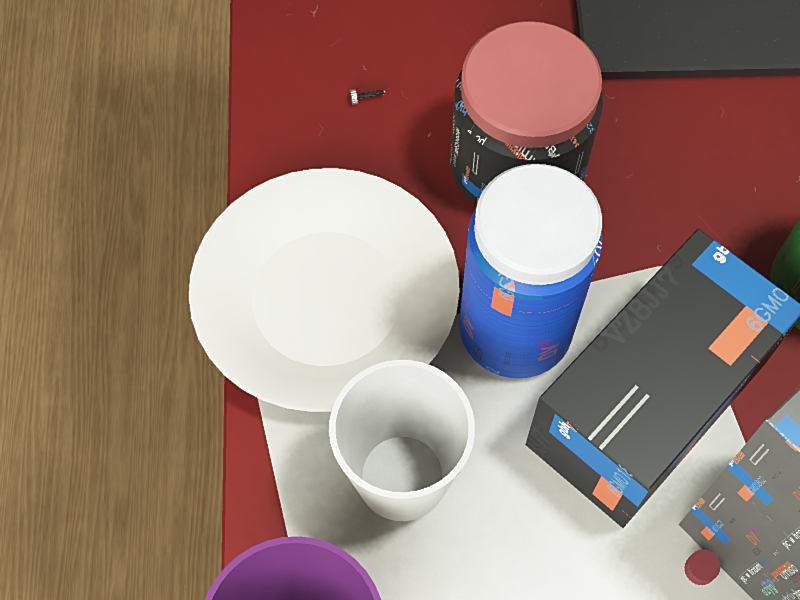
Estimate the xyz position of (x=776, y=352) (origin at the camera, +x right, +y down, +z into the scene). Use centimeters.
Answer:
(21.9, 3.1, 68.3)

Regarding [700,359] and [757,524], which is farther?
[700,359]

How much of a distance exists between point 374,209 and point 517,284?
164mm

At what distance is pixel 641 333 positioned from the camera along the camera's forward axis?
602 millimetres

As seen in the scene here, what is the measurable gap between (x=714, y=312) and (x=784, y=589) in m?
0.14

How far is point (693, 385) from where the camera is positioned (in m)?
0.59

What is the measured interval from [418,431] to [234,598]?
0.15 m

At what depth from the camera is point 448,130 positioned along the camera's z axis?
2.458 ft

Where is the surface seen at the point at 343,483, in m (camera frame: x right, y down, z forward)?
(-0.031, 0.102, 0.649)

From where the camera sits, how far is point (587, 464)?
0.61 metres

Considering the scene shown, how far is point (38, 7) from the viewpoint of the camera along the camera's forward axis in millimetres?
1722

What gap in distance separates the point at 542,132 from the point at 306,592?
0.27 metres

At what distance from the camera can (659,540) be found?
2.082ft

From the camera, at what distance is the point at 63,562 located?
1.38 metres

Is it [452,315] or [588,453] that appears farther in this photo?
[452,315]

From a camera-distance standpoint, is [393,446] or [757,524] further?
[393,446]

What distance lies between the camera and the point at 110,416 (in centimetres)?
145.1
